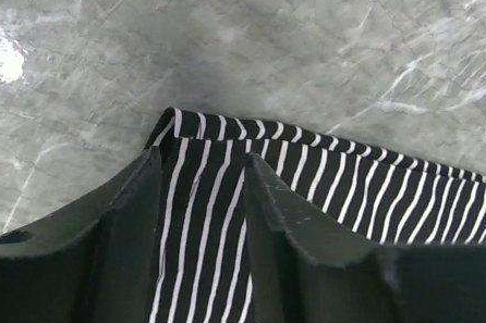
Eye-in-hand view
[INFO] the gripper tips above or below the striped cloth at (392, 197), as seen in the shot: Above.
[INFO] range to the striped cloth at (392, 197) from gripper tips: 127 millimetres.
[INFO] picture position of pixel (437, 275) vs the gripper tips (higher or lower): Lower.
